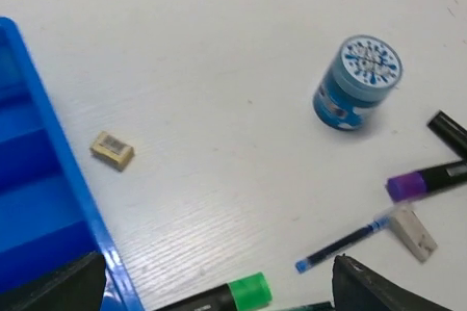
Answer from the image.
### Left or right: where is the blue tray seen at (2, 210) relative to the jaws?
Hmm, left.

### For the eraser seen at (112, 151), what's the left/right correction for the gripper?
It's 10.2 centimetres left.

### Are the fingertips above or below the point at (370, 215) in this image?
The fingertips appear below the point at (370, 215) in the image.

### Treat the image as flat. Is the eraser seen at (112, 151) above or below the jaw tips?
The eraser seen at (112, 151) appears above the jaw tips in the image.

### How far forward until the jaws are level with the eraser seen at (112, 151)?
Looks like 19.4 centimetres.

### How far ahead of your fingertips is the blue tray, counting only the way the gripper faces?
Approx. 13.6 centimetres.

